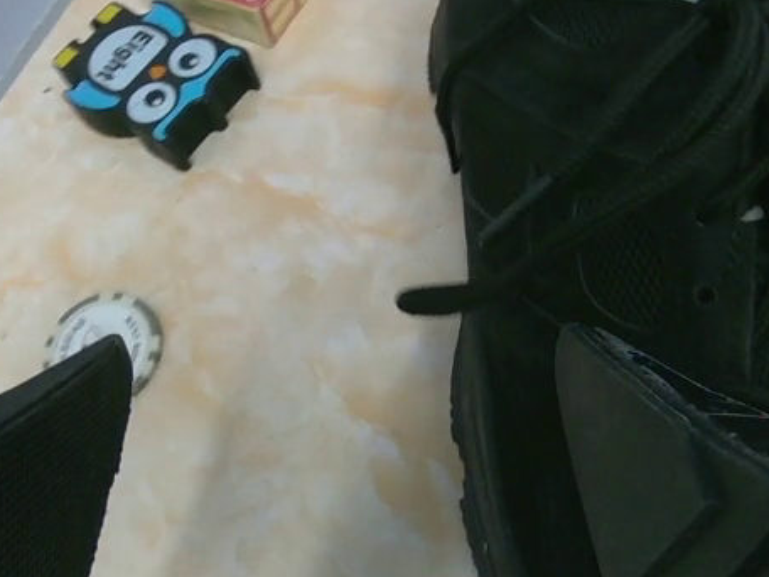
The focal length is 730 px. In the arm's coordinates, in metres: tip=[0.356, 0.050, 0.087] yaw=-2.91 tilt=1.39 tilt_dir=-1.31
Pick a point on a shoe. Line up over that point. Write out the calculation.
Shoe: at (685, 226)
Going straight down, the gripper lands at: (385, 444)
Offset right in the image ≈ 0.061 m
Offset up in the image ≈ 0.009 m
Image right, in the arm's axes = (cos(yaw), sin(yaw)) = (cos(-2.91), sin(-2.91)) = (-0.973, -0.230)
Image up, in the arm's axes = (-sin(yaw), cos(yaw)) = (0.230, -0.973)
Move = offset right × image right + offset up × image up = 0.061 × (-0.973, -0.230) + 0.009 × (0.230, -0.973) = (-0.057, -0.023) m
Target = tip + move = (0.356, 0.050) + (-0.057, -0.023) = (0.299, 0.027) m
Distance to move = √((-0.057)² + (-0.023)²) = 0.061 m
Already lined up (within 0.02 m)? 0.061 ≥ 0.02, so no
